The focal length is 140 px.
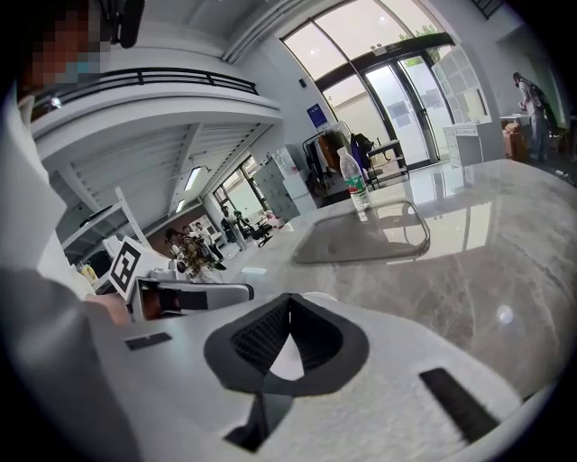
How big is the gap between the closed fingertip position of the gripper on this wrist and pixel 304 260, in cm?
27.8

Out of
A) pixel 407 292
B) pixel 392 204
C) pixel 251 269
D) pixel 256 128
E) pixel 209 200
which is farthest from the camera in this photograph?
pixel 209 200

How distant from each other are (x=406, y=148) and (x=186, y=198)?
22.384ft

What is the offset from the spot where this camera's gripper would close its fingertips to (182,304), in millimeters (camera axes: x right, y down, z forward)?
(-106, 30, 3)

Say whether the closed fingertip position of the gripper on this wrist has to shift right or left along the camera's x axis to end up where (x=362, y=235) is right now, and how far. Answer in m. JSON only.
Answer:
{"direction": "right", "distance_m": 0.203}

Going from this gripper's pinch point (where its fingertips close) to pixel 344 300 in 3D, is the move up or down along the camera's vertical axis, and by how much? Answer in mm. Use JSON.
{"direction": "down", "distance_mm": 76}

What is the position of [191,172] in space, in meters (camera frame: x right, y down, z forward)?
(-2.308, -1.256, 2.662)

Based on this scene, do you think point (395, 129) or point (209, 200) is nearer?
point (395, 129)

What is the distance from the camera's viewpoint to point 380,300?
0.576 ft

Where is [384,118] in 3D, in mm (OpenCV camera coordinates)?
(1974, -2248, 2043)

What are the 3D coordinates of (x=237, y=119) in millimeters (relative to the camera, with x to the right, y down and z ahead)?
(-956, -1949, 2014)

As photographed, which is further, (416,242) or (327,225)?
(327,225)

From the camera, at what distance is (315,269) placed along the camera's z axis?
0.33 m

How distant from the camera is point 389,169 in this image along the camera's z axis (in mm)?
2553

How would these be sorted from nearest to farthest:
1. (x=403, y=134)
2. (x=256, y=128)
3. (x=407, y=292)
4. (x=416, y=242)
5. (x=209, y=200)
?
1. (x=407, y=292)
2. (x=416, y=242)
3. (x=403, y=134)
4. (x=256, y=128)
5. (x=209, y=200)

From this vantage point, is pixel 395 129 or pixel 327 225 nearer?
pixel 327 225

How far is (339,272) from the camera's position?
277 mm

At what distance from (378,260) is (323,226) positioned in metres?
0.27

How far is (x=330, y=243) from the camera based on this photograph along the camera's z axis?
388 mm

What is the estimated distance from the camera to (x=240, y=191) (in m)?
4.94

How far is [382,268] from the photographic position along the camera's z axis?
224mm

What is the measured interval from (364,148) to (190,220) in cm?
606.6

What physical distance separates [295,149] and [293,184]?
35.48 inches

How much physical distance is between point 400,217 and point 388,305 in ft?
0.86

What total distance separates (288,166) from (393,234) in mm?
3011

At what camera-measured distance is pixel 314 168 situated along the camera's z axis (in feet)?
9.13

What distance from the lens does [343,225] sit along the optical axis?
443 millimetres
